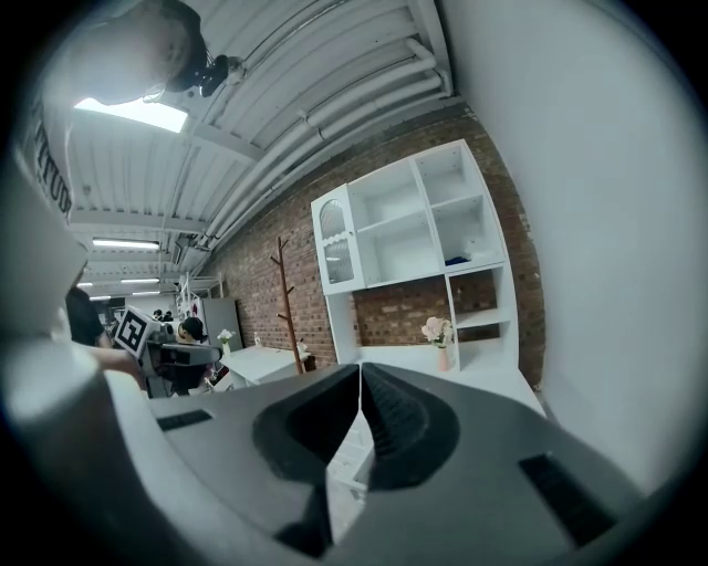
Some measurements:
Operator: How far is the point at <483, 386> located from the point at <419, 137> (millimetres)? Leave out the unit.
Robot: 1594
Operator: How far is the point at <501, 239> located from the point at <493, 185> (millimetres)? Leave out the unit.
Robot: 543
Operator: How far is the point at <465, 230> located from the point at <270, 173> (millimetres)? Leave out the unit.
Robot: 1777
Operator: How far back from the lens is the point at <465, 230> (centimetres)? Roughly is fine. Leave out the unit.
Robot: 84
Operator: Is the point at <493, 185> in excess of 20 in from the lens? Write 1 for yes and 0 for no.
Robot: 1
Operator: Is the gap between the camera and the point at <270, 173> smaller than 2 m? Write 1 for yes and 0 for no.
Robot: 1
